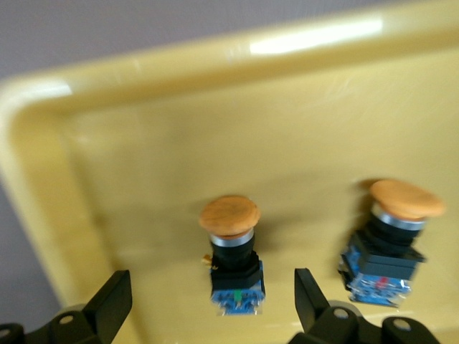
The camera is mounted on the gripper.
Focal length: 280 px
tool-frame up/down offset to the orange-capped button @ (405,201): 43 millimetres up
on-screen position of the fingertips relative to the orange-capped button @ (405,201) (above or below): below
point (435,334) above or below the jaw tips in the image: below
